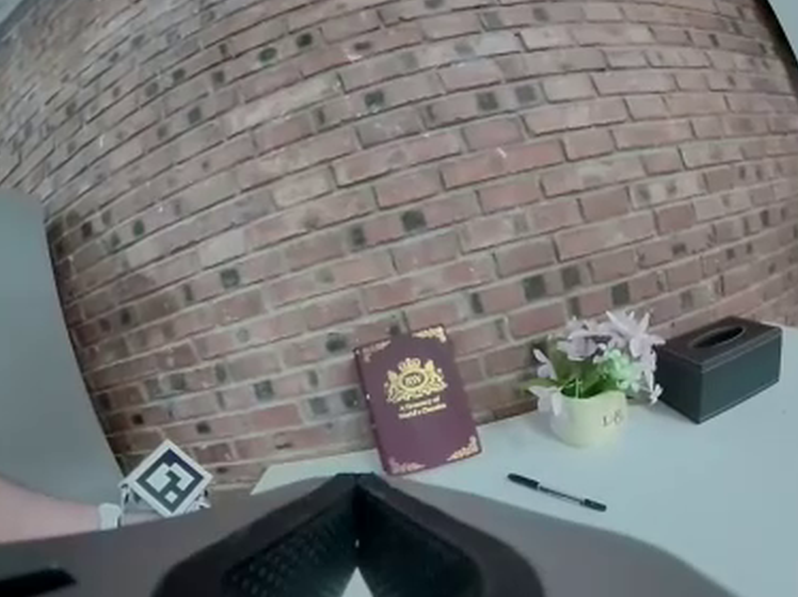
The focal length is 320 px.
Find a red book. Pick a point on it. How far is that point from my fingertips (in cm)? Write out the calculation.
Where the fingertips would meet: at (337, 466), depth ≈ 10.7 cm
Red book: at (410, 380), depth ≈ 51.4 cm
Ahead = object depth − fingertip depth = 51.4 − 10.7 = 40.7 cm
Right of the fingertips ≈ 9.3 cm
Down from the fingertips ≈ 5.4 cm
Total distance = √(ahead² + right² + down²) = √(40.7² + 9.3² + 5.4²) = 42.1 cm
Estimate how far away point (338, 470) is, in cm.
57.4
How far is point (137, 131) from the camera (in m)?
0.584
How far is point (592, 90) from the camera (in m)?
0.473
